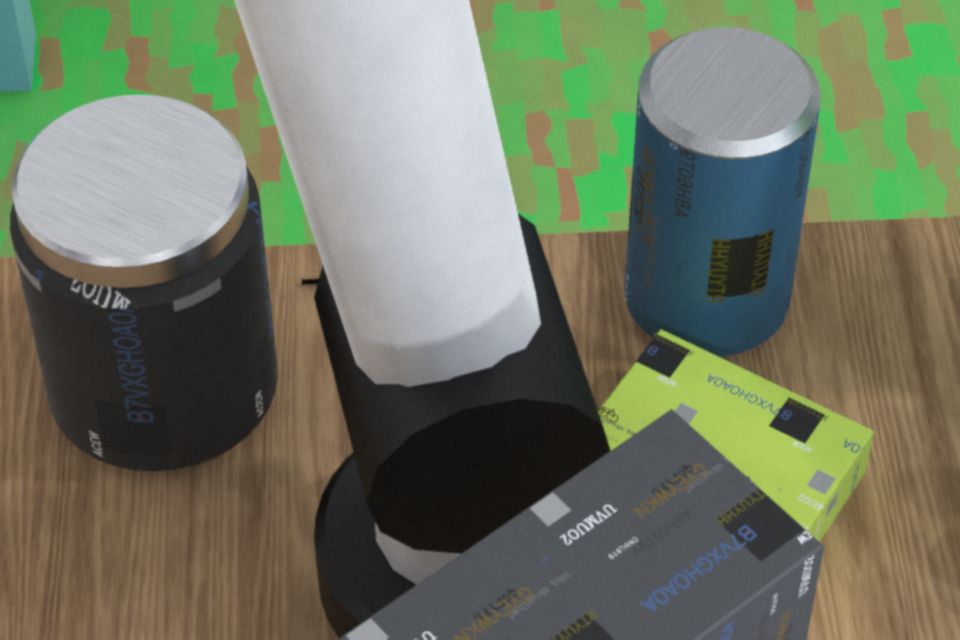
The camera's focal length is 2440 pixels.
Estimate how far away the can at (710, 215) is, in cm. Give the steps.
Physical size ≈ 12.6 cm
Opposite edges: (691, 343), (739, 28)
Size in pixels = sqrt((739 - 691)^2 + (343 - 28)^2) = 319 px
Distance = focal length * physical size / size in pixels = 2440 * 12.6 / 319 = 96.4 cm
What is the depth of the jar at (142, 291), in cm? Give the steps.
Physical size ≈ 14.1 cm
Opposite edges: (122, 96), (161, 470)
Size in pixels = sqrt((161 - 122)^2 + (470 - 96)^2) = 376 px
Distance = focal length * physical size / size in pixels = 2440 * 14.1 / 376 = 91.5 cm
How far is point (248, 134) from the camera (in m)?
2.339
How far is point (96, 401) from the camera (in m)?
0.888
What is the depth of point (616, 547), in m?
0.640
